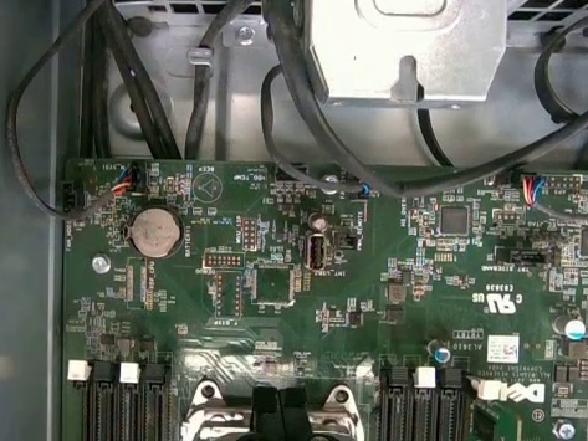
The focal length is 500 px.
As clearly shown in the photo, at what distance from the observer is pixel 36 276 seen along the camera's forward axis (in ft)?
0.597

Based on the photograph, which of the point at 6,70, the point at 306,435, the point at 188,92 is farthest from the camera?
the point at 188,92

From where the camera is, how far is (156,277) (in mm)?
202

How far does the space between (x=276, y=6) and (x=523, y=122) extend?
5.40 inches

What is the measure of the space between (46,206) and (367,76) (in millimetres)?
121

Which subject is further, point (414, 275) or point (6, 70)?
point (414, 275)

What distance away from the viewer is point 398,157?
8.67 inches

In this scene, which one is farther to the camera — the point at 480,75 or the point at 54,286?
the point at 54,286

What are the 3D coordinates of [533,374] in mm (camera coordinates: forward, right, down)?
(213, 99, 64)

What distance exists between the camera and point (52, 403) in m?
0.196

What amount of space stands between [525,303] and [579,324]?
0.020 m

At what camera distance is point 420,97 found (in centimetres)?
12.5

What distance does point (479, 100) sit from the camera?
12.6 cm

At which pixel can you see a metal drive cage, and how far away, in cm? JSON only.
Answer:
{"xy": [404, 1], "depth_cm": 12.3}

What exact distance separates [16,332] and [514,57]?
0.759ft

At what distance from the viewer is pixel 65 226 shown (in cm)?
20.1

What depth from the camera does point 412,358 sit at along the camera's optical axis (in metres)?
0.210

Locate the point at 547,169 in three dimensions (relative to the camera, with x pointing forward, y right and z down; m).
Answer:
(0.212, 0.104, -0.021)
